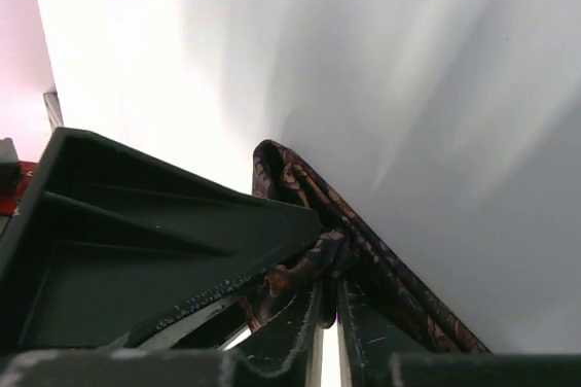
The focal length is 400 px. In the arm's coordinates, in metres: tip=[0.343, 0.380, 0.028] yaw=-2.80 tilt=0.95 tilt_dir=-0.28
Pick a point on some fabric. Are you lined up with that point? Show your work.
Fabric: pixel (346, 247)
Where the gripper would land, going straight down: (346, 273)
Gap right in the image ~ 0.009 m
Gap up in the image ~ 0.015 m
Image right, in the arm's axes = (cos(yaw), sin(yaw)) = (cos(-2.80), sin(-2.80)) = (-0.942, -0.335)
Image up, in the arm's axes = (-sin(yaw), cos(yaw)) = (0.335, -0.942)
Move = gap right * image right + gap up * image up = 0.009 * (-0.942, -0.335) + 0.015 * (0.335, -0.942) = (-0.003, -0.017) m
Target = tip + move = (0.343, 0.380) + (-0.003, -0.017) = (0.340, 0.363) m
Distance to move = sqrt((-0.003)**2 + (-0.017)**2) = 0.017 m
Lined up (within 0.02 m)? 0.017 < 0.02, so yes
